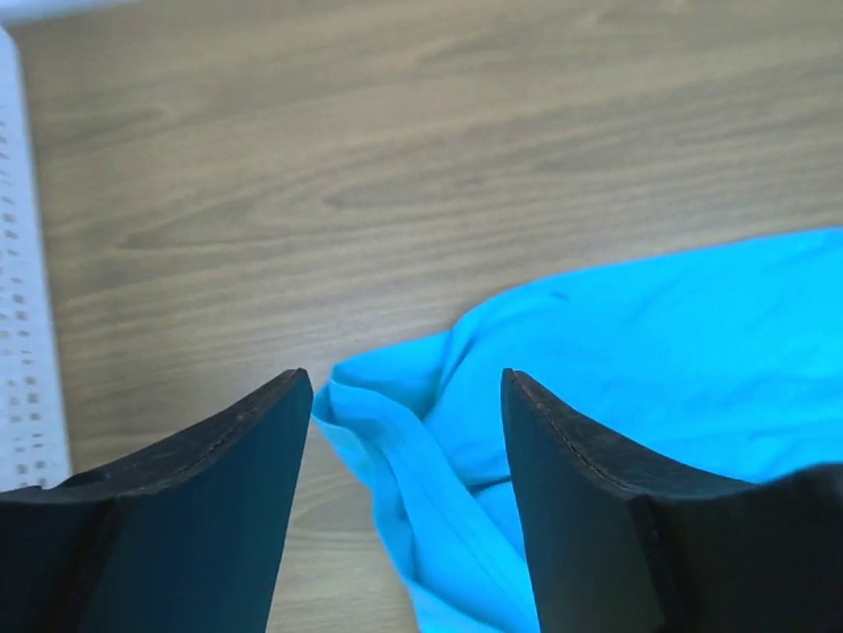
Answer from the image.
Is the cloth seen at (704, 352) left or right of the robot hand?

Relative to the gripper, the cloth seen at (704, 352) is on the right.

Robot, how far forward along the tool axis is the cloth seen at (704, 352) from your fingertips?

The fingertips would draw even with the cloth seen at (704, 352) after a forward move of 68 mm.

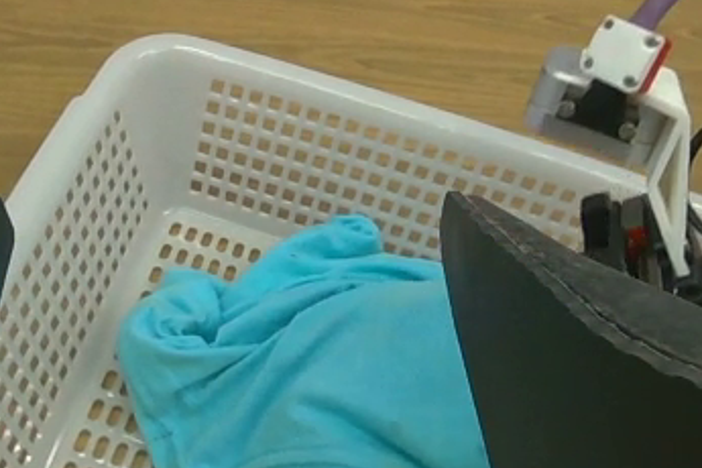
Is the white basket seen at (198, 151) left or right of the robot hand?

Relative to the gripper, the white basket seen at (198, 151) is on the left.

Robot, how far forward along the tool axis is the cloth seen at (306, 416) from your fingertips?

The fingertips would draw even with the cloth seen at (306, 416) after a forward move of 33 mm.

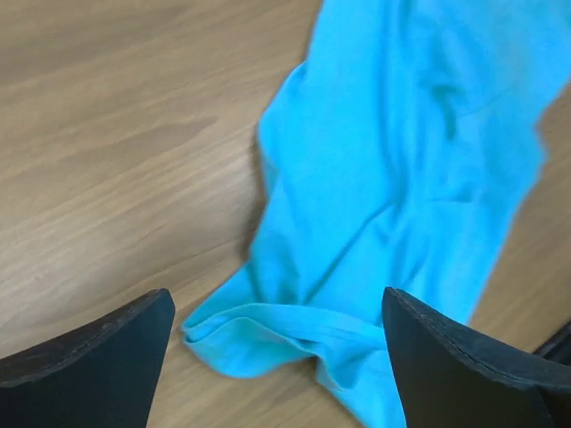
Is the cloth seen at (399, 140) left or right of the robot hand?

Relative to the gripper, the cloth seen at (399, 140) is on the right.

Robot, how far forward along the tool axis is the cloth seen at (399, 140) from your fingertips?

The fingertips would draw even with the cloth seen at (399, 140) after a forward move of 203 mm.

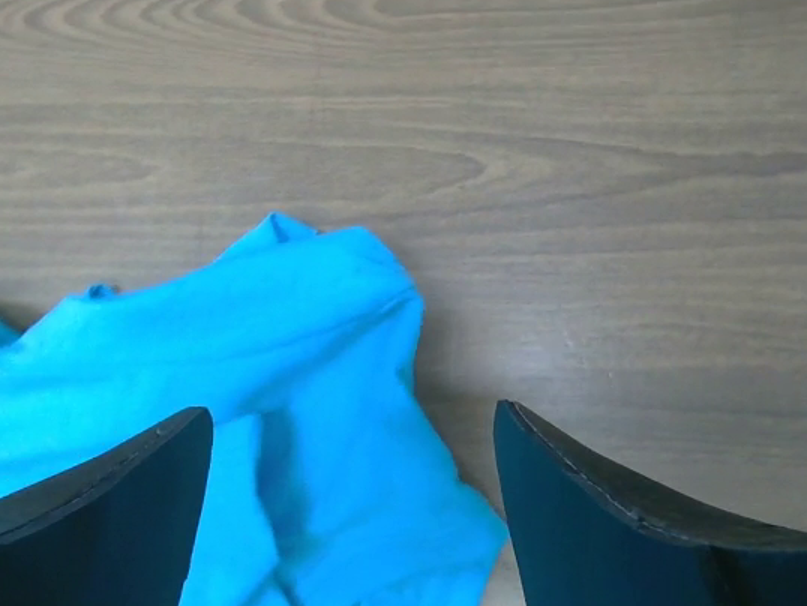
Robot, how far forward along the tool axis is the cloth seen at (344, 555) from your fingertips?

The fingertips would draw even with the cloth seen at (344, 555) after a forward move of 8 mm.

